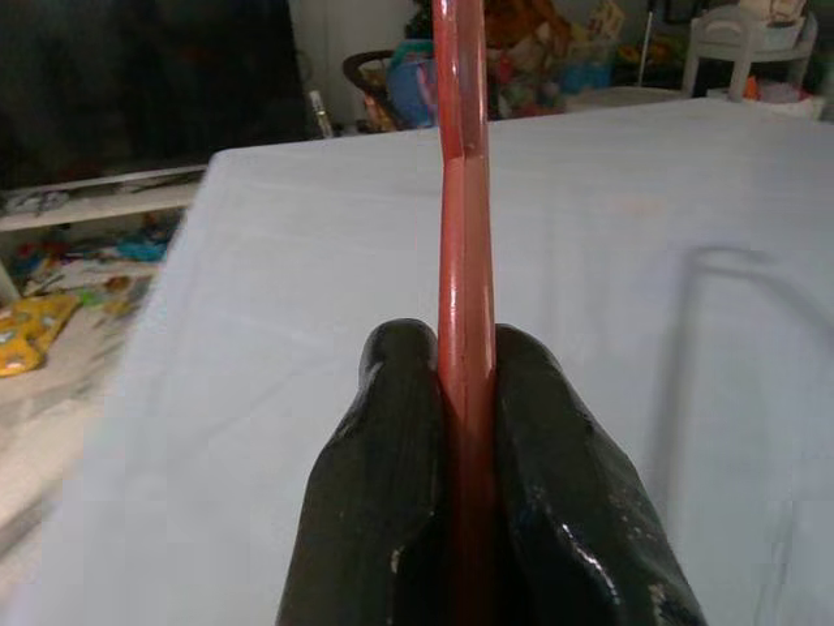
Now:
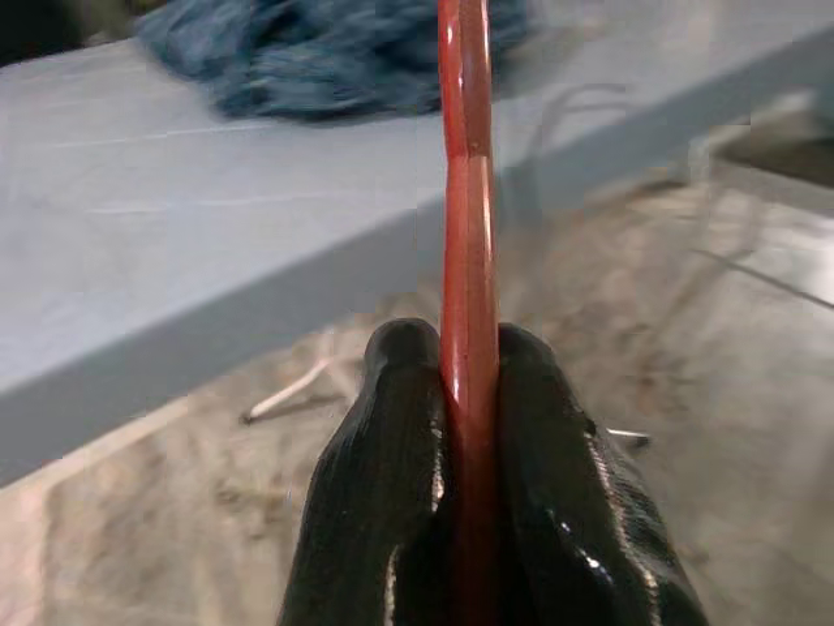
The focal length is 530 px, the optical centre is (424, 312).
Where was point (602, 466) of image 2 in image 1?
on the gripper
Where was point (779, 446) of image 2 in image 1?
out of view
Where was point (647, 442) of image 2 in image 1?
out of view
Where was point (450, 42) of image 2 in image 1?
moved
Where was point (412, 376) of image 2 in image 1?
on the gripper
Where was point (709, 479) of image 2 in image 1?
out of view
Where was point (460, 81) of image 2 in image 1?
moved
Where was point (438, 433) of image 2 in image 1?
on the gripper
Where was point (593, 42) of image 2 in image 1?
out of view
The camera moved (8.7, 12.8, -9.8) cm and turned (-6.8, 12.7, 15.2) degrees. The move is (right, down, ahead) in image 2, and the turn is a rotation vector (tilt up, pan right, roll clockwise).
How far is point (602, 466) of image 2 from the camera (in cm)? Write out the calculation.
In image 1: it moves with the camera, so can't triangulate
Depth ≈ 5.9 cm
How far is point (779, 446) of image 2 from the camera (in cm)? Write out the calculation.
In image 1: out of view, so can't triangulate
Depth ≈ 91.3 cm
